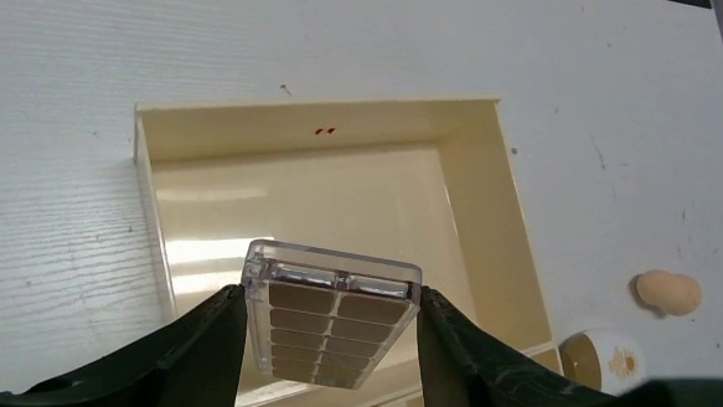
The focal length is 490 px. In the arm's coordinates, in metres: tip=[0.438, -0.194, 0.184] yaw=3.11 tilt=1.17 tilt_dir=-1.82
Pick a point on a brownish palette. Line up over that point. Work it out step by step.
Brownish palette: pixel (331, 319)
Spot straight below the gripper: (331, 297)
Error right in the image ≈ 0.000 m
Error up in the image ≈ -0.006 m
Image right, in the arm's axes = (cos(yaw), sin(yaw)) = (cos(3.11), sin(3.11)) = (-1.000, 0.032)
Image up, in the arm's axes = (-sin(yaw), cos(yaw)) = (-0.032, -1.000)
Move = error right · image right + error up · image up = 0.000 · (-1.000, 0.032) + (-0.006) · (-0.032, -1.000) = (0.000, 0.006) m
New position = tip + move = (0.438, -0.194) + (0.000, 0.006) = (0.438, -0.188) m
Distance to move = √(0.000² + 0.006²) = 0.006 m
Lined up before moving (within 0.02 m)? 0.006 < 0.02, so yes
